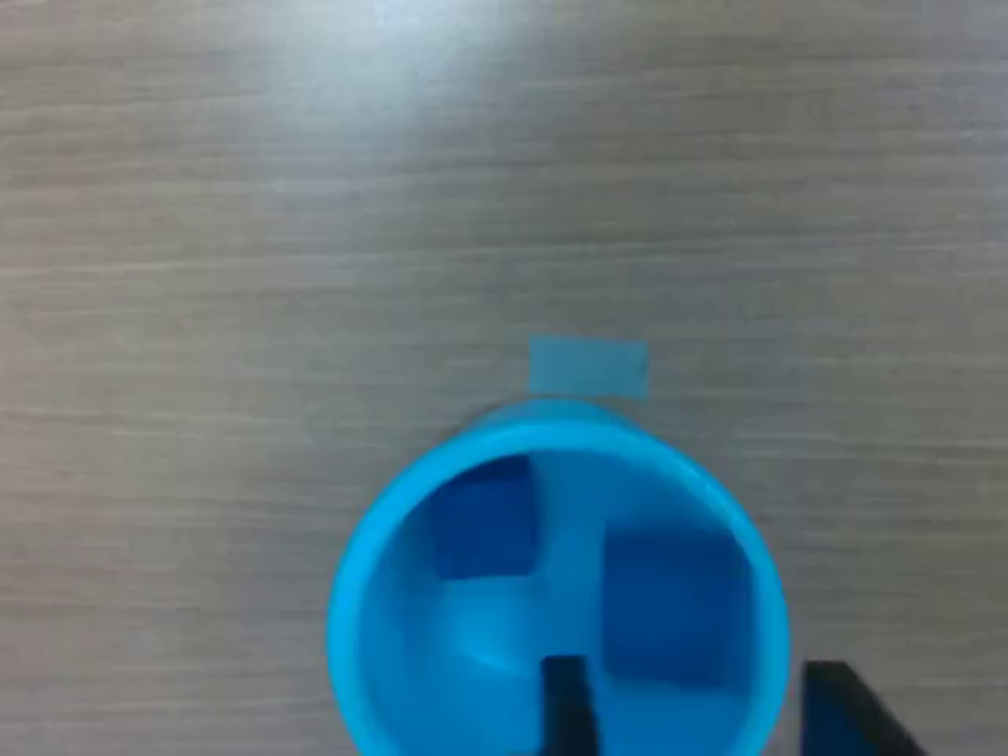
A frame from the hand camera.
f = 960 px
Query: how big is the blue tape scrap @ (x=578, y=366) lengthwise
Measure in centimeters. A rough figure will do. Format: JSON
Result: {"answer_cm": 3}
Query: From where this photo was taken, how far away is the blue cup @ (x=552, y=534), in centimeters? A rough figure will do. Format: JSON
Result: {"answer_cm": 28}
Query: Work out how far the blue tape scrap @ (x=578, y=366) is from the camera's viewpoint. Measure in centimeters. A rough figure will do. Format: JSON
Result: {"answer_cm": 27}
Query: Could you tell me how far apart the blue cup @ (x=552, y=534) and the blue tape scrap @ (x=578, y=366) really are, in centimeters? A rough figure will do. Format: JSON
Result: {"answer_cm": 5}
